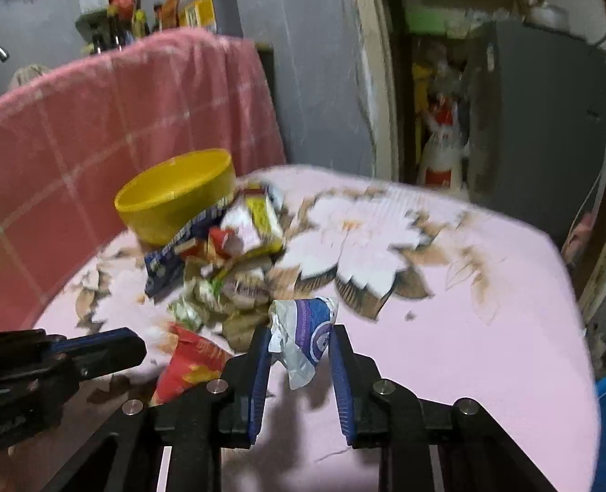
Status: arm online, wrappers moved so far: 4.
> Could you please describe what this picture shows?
A black gripper holds a crumpled wrapper above a pale pink floral table, with a pile of other wrappers and a yellow bowl behind it.
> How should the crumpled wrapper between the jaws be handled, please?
Grip it lightly, without tearing it.
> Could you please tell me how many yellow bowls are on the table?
There is one yellow bowl on the table.
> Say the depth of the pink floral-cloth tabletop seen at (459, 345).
The camera is 12.3 centimetres from the pink floral-cloth tabletop seen at (459, 345).
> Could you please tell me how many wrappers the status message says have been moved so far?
The status message says 4 wrappers have been moved so far.
